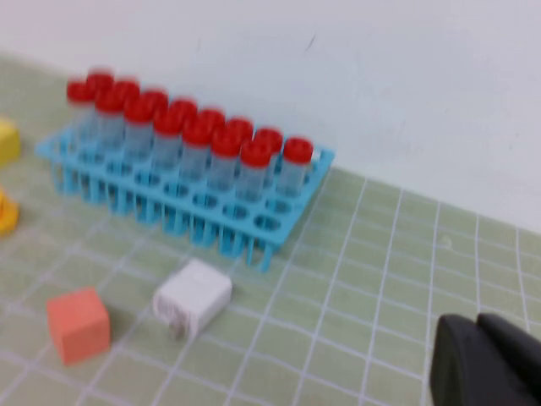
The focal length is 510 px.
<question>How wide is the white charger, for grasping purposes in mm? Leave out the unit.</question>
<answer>60</answer>
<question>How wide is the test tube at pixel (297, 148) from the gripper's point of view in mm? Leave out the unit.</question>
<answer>26</answer>
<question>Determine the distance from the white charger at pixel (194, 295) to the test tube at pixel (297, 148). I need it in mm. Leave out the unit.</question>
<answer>173</answer>
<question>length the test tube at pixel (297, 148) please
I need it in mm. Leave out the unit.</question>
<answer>59</answer>
